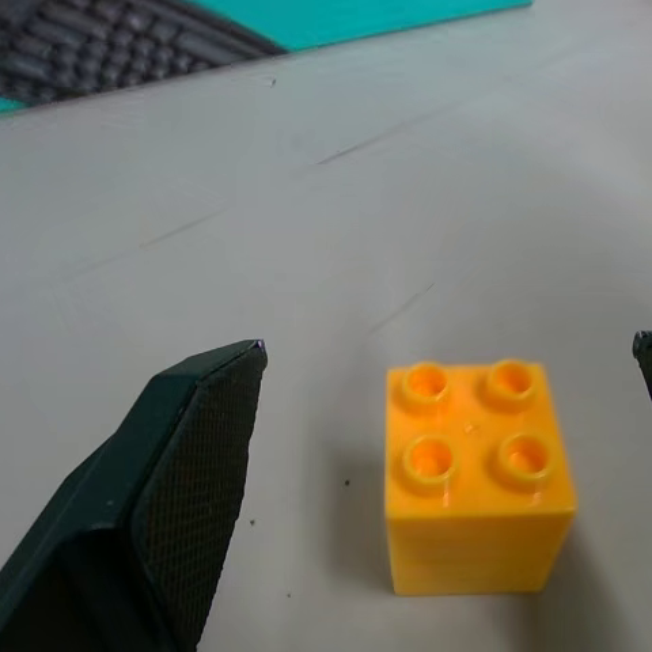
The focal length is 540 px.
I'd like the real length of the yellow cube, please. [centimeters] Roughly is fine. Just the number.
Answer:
5
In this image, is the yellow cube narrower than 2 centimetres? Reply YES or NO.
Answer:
NO
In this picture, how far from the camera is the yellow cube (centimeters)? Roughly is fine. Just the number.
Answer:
10
